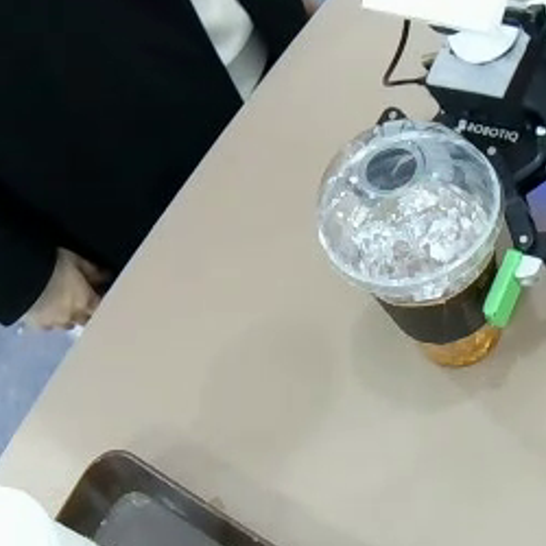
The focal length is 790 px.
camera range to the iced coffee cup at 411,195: 36 cm
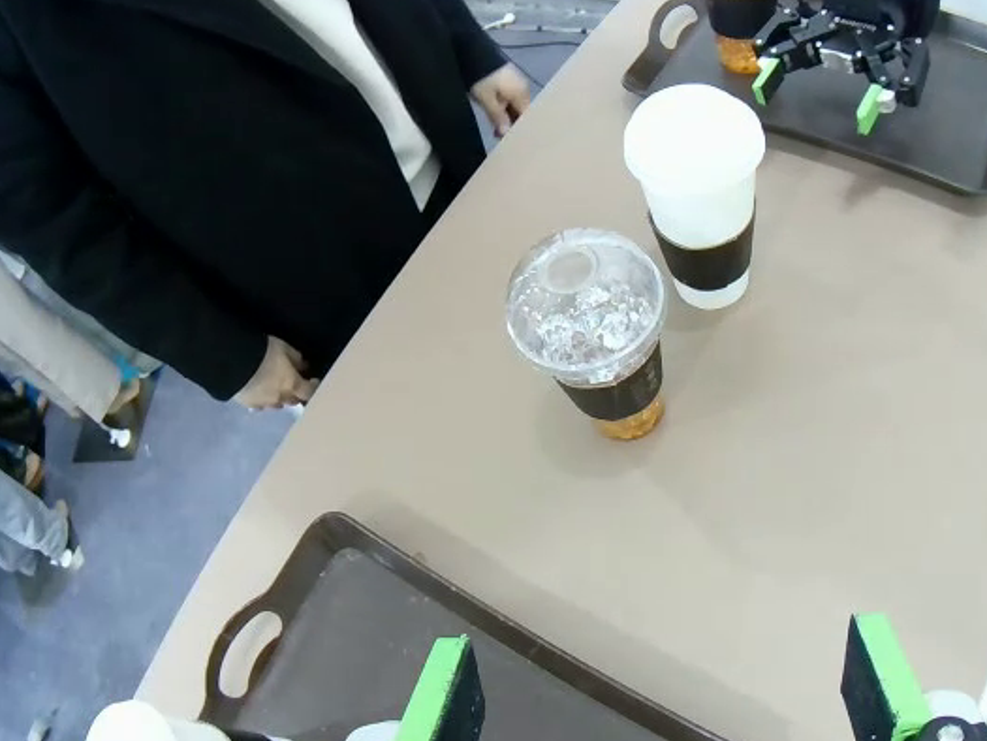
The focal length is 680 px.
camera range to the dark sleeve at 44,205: 42 cm
